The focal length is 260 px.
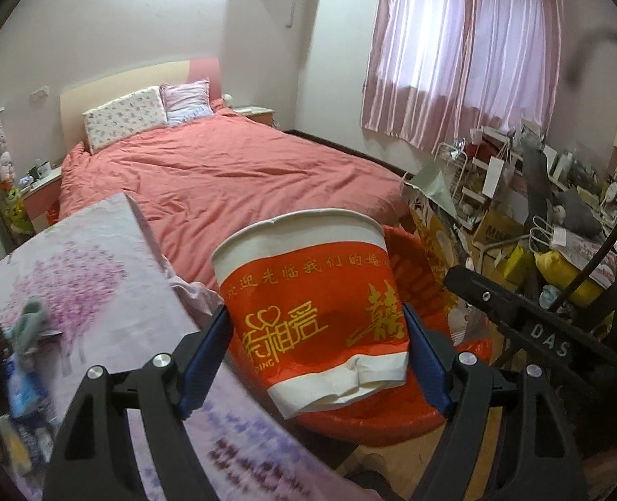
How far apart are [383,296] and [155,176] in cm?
116.5

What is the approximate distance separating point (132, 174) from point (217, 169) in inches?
17.35

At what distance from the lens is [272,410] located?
0.155 metres

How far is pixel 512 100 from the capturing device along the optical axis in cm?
118.7

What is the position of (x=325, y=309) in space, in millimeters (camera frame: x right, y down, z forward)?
(7, 23, 96)

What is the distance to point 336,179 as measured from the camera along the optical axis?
98.6 centimetres

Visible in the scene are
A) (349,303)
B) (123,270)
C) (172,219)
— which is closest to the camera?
(349,303)

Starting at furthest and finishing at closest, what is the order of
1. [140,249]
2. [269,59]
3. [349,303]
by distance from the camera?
1. [269,59]
2. [140,249]
3. [349,303]

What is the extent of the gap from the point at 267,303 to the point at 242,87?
8.910ft

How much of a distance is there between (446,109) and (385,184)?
135.2 centimetres

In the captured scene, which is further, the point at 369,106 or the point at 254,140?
the point at 369,106

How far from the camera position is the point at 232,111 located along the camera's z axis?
6.058 ft

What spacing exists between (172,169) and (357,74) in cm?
210.7

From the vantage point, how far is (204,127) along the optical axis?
1.531 metres

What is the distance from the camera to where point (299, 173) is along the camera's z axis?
3.364 ft

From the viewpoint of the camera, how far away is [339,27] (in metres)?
1.907

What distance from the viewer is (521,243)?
1.196m

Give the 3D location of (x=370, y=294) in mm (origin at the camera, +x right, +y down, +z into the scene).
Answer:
(25, 18, 99)

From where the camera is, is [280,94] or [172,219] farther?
[280,94]

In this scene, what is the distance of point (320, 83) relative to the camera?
2427 millimetres

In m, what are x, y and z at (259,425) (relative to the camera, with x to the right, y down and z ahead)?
(-0.033, 0.116, 0.138)

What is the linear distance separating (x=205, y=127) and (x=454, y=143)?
5.923ft

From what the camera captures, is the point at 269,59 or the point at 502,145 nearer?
the point at 502,145
